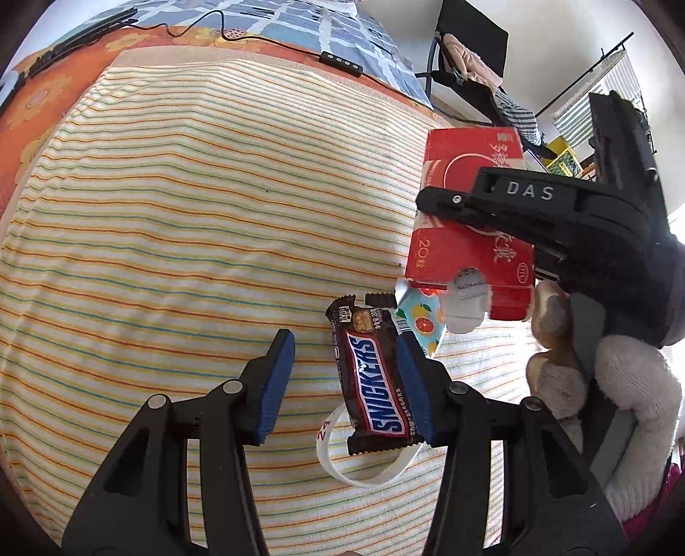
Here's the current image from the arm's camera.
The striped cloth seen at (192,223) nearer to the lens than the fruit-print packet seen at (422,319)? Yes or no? Yes
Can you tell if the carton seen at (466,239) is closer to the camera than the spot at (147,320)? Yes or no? No
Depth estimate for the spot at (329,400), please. Estimated at 12.3 centimeters.
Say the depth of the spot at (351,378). Close to 11.5 centimeters.
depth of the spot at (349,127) It's 21.1 centimeters away.
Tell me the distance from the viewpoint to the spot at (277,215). It's about 14.7 centimeters away.
